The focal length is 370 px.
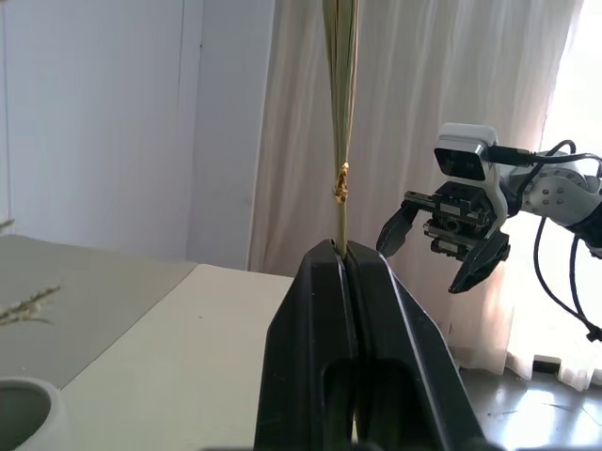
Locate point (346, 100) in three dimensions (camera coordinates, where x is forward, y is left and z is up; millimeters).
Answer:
(80, -10, 28)

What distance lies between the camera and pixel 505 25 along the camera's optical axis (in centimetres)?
126.9

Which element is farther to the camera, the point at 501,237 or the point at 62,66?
the point at 62,66

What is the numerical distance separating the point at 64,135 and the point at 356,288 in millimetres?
983

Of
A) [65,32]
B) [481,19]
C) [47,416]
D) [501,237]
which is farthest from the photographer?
[481,19]

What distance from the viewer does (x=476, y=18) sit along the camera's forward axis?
1267 mm

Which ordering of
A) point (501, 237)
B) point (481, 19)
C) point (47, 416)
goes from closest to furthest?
point (47, 416), point (501, 237), point (481, 19)

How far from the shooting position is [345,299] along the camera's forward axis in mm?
69

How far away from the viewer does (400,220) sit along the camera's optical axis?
0.34 metres

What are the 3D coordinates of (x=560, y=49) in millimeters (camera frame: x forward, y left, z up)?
(1264, -901, 620)

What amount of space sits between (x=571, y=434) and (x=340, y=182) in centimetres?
173.8

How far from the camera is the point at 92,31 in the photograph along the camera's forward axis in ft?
2.82

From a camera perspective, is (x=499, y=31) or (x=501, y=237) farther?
(x=499, y=31)

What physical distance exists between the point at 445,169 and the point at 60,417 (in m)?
0.32

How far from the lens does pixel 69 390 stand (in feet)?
1.17

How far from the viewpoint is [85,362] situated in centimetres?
40.6

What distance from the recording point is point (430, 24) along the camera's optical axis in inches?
50.45

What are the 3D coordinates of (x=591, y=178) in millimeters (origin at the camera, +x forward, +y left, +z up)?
(329, -262, 44)

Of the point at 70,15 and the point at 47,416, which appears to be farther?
the point at 70,15

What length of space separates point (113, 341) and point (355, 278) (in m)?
0.47

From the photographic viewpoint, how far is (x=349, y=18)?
7.5cm

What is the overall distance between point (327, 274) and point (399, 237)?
0.28 m

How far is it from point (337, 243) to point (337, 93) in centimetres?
3.3
